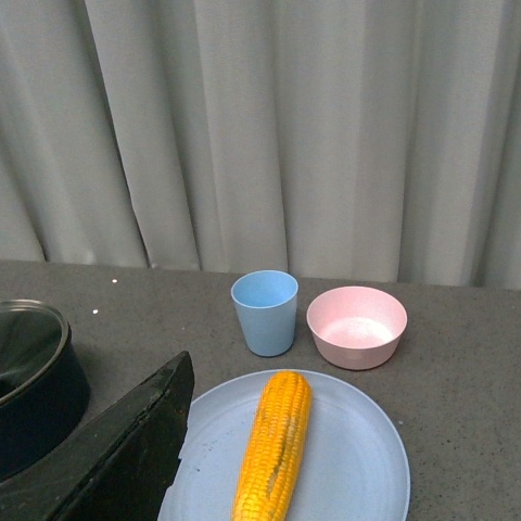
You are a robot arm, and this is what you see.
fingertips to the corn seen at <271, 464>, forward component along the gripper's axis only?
14.1 centimeters or so.
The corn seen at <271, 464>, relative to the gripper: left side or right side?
Hmm, left.
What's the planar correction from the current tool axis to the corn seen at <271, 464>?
You'd move 5.1 centimeters left and 23.7 centimeters down.
